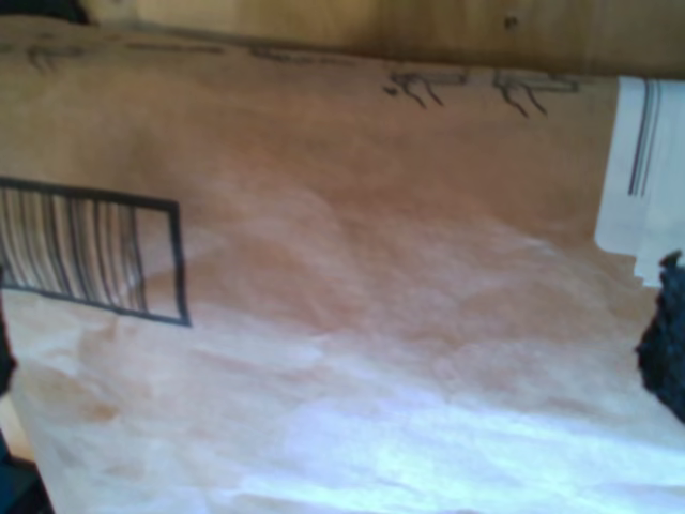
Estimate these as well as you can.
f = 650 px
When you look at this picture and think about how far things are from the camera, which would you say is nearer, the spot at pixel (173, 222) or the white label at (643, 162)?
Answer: The white label at (643, 162)
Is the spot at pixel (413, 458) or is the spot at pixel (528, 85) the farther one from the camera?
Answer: The spot at pixel (413, 458)
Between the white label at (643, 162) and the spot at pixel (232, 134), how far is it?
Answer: 0.090 meters
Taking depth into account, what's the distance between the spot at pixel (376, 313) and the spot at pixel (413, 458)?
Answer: 0.055 meters
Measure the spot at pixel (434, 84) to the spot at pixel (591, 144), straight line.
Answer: 0.036 meters
